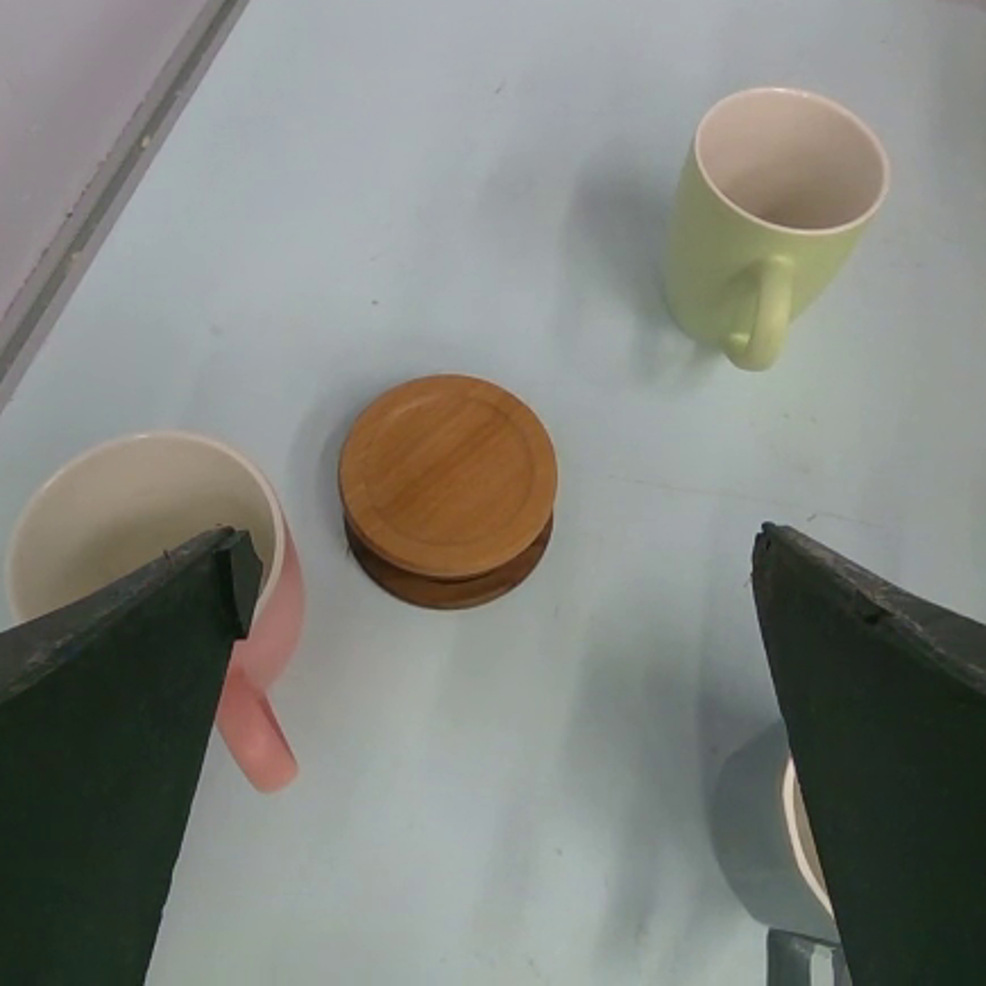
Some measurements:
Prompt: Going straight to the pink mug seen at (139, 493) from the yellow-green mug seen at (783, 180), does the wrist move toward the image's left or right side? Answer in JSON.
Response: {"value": "left"}

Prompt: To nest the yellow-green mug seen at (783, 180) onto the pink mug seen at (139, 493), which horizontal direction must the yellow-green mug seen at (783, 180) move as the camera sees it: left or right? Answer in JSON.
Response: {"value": "left"}

